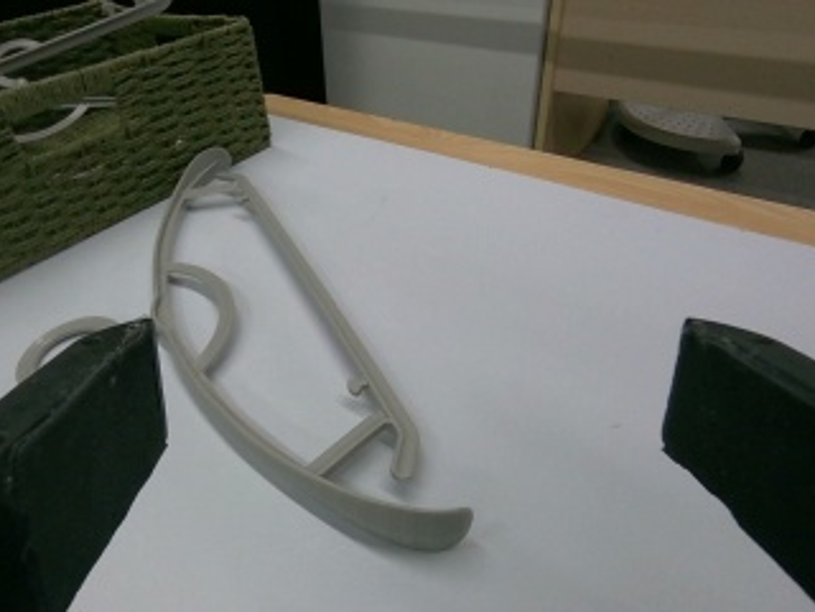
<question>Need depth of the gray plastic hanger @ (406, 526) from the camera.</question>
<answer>226 mm</answer>
